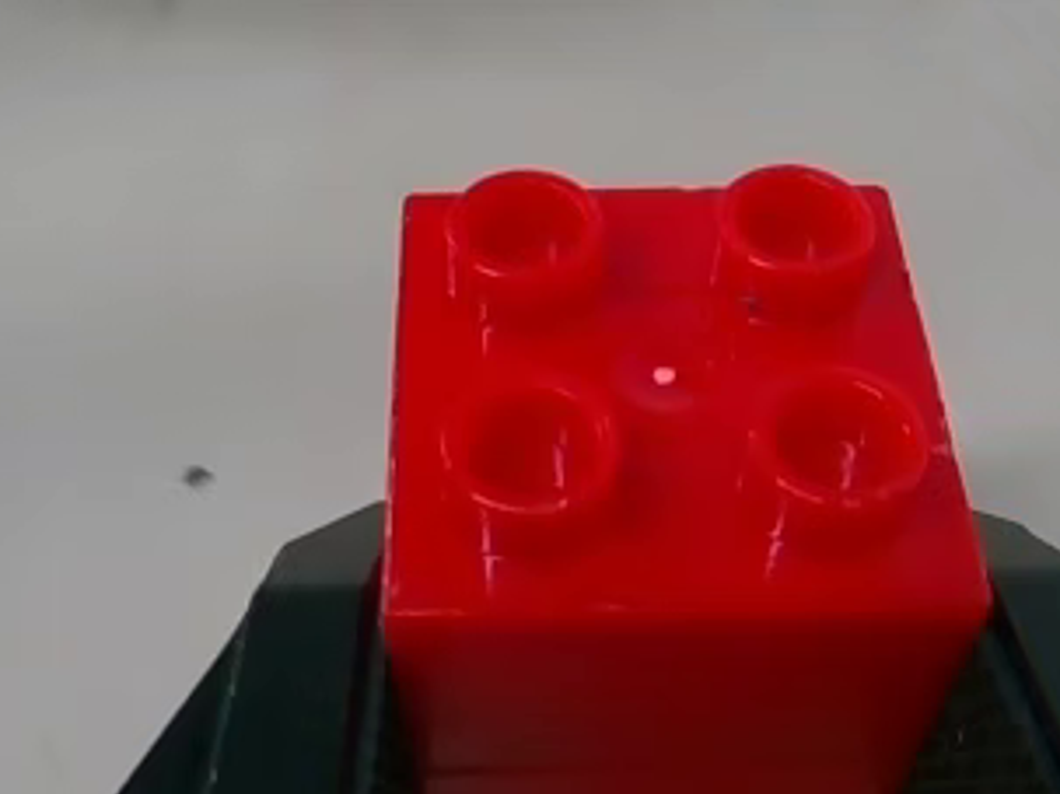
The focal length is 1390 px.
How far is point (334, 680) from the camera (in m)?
0.068
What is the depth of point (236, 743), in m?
0.065
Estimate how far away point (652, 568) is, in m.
0.070
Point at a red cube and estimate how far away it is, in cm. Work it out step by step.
Location: (690, 596)
Edge pixels: (388, 526), (969, 518)
Span in pixels = √((969 − 388)² + (526 − 518)²) = 581 px
Physical span ≈ 3.1 cm
Depth = focal length × physical span ÷ span in pixels = 1390 × 3.1 ÷ 581 = 7.4 cm
